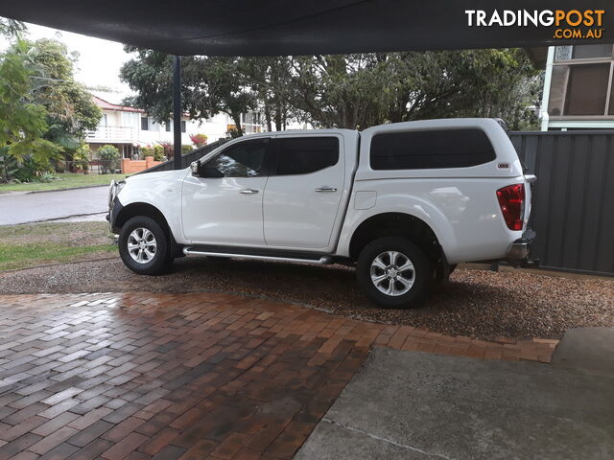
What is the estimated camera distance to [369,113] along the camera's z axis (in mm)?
15445

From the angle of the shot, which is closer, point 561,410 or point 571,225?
point 561,410

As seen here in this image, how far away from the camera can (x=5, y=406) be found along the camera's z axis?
3631 millimetres

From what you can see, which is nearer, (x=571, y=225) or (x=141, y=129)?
(x=571, y=225)

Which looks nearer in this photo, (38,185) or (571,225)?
(571,225)

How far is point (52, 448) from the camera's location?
3.14 metres

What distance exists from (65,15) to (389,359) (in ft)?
14.0

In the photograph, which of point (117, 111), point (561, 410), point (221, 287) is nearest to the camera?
point (561, 410)

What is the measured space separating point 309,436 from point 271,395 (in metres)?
0.61

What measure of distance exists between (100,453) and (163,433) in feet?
1.24

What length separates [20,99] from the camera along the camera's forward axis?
24.2 feet

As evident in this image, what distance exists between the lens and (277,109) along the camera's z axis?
17203 millimetres

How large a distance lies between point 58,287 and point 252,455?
189 inches

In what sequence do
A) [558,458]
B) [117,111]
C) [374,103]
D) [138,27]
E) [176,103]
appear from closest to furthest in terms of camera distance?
1. [558,458]
2. [138,27]
3. [176,103]
4. [374,103]
5. [117,111]

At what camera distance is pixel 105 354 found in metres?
4.57

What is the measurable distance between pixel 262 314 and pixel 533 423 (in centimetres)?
292

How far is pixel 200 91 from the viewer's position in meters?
16.5

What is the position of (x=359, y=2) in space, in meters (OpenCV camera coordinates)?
(0.48, -2.07, 4.89)

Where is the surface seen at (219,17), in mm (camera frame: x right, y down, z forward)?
(-870, -2106, 5332)

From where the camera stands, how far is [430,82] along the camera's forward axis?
14.1 m

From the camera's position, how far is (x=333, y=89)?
12.9 m

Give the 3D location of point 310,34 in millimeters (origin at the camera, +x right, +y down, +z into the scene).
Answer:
(35, -2038, 5590)

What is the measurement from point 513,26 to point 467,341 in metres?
2.86
